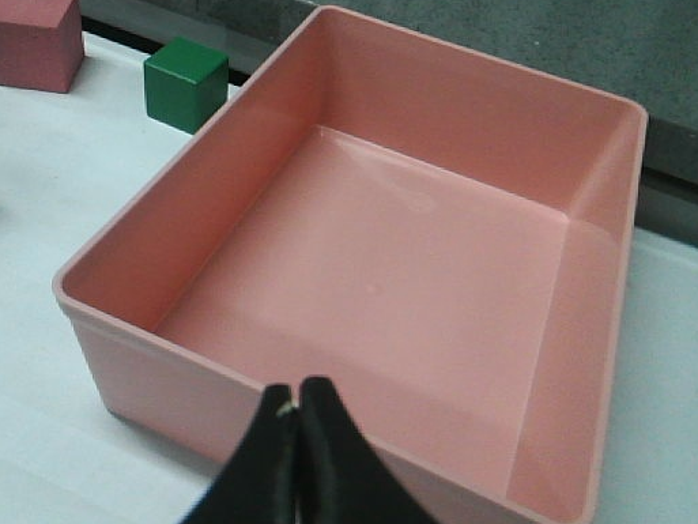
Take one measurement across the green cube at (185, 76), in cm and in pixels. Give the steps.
Real size ~ 6.6 cm
Opposite edges: (169, 124), (197, 44)
Size in pixels = sqrt((197 - 169)**2 + (124 - 44)**2) = 85 px
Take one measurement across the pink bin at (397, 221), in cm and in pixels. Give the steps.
Real size ~ 23.8 cm
Opposite edges: (140, 192), (614, 350)
Size in pixels = sqrt((614 - 140)**2 + (350 - 192)**2) = 500 px
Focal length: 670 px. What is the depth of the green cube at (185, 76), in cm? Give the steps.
Depth = focal length * real size / size in pixels = 670 * 6.6 / 85 = 52.0 cm
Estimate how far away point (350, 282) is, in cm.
44.4
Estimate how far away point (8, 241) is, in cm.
43.9
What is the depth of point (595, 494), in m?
0.257
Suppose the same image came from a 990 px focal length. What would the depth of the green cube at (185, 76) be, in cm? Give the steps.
Depth = focal length * real size / size in pixels = 990 * 6.6 / 85 = 76.9 cm
